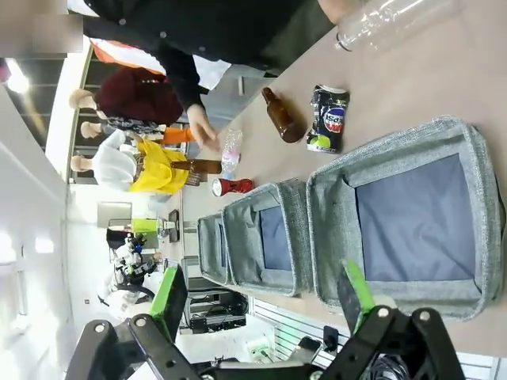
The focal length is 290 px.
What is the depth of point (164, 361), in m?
0.078
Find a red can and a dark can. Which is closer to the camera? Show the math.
Red can: pixel (223, 186), depth ~ 77.4 cm
Dark can: pixel (329, 102), depth ~ 49.7 cm
Depths: 49.7 < 77.4
Closer to the camera: dark can
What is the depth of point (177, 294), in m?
0.128
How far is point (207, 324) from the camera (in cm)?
234.3
